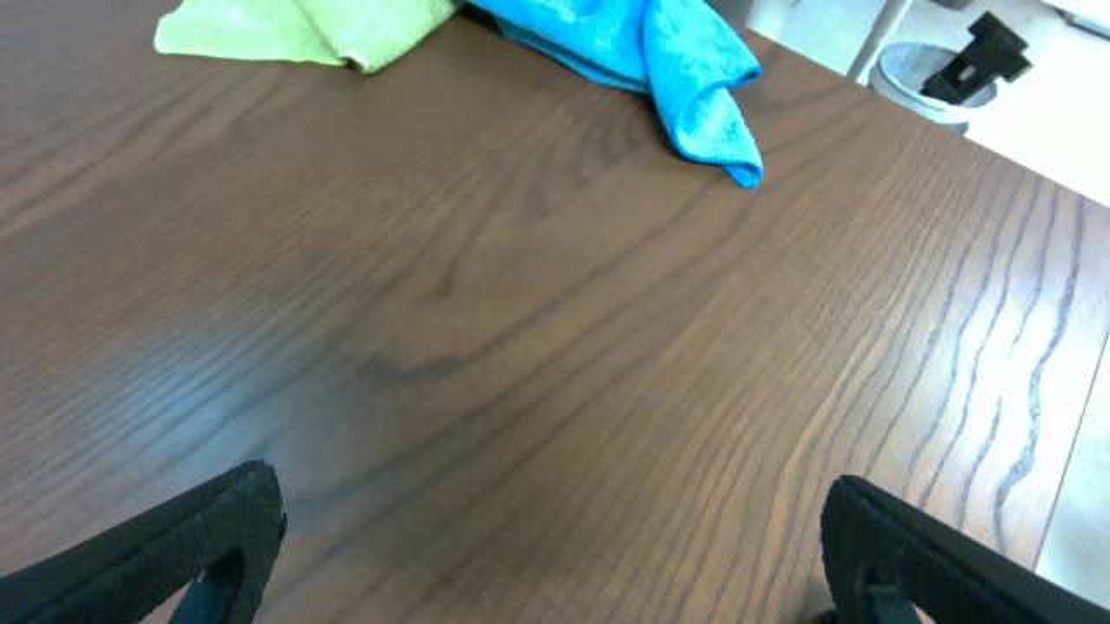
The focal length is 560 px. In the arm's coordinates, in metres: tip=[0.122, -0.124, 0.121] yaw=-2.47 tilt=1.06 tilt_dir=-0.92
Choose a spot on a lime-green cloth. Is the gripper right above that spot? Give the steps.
Lime-green cloth: pixel (321, 32)
Going straight down, the gripper lands: below the image
Error right in the image ≈ -0.148 m
Error up in the image ≈ 0.334 m
Image right, in the arm's axes = (cos(yaw), sin(yaw)) = (cos(-2.47), sin(-2.47)) = (-0.783, -0.622)
Image up, in the arm's axes = (-sin(yaw), cos(yaw)) = (0.622, -0.783)
Move = error right * image right + error up * image up = -0.148 * (-0.783, -0.622) + 0.334 * (0.622, -0.783) = (0.324, -0.169) m
Target = tip + move = (0.122, -0.124) + (0.324, -0.169) = (0.446, -0.293) m
Length of the move = sqrt(0.324^2 + (-0.169)^2) = 0.365 m
Lined up (within 0.02 m)? 0.365 >= 0.02, so no
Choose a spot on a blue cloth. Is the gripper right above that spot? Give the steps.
Blue cloth: pixel (661, 49)
Going straight down, the gripper lands: below the image
Error right in the image ≈ 0.070 m
Error up in the image ≈ 0.306 m
Image right, in the arm's axes = (cos(yaw), sin(yaw)) = (cos(-2.47), sin(-2.47)) = (-0.783, -0.622)
Image up, in the arm's axes = (-sin(yaw), cos(yaw)) = (0.622, -0.783)
Move = error right * image right + error up * image up = 0.070 * (-0.783, -0.622) + 0.306 * (0.622, -0.783) = (0.136, -0.283) m
Target = tip + move = (0.122, -0.124) + (0.136, -0.283) = (0.258, -0.407) m
Length of the move = sqrt(0.136^2 + (-0.283)^2) = 0.314 m
Lined up (within 0.02 m)? 0.314 >= 0.02, so no
